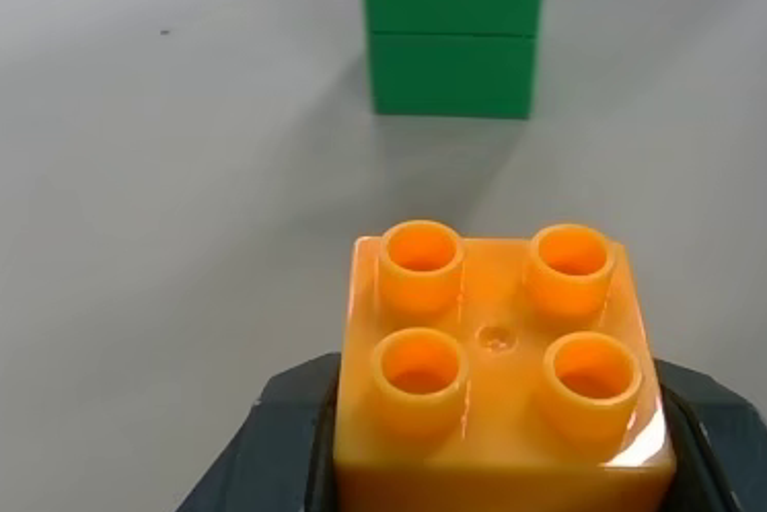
1. If an ultrasonic sensor beside the lens pinged both, which echo would return first: the yellow-orange cube at [502, 455] or the green cube at [426, 75]?
the yellow-orange cube
2. Suppose the green cube at [426, 75] and the yellow-orange cube at [502, 455] traded spots. Would the green cube at [426, 75] then be nearer the camera than the yellow-orange cube at [502, 455]?
yes
3. To slide the yellow-orange cube at [502, 455] toward the centre of the photo, which side of it should I push, right or left?
right
4. Using the usual image convention with the origin at the top-left corner, which has a greater row index: the green cube at [426, 75] or the yellow-orange cube at [502, 455]?
the yellow-orange cube
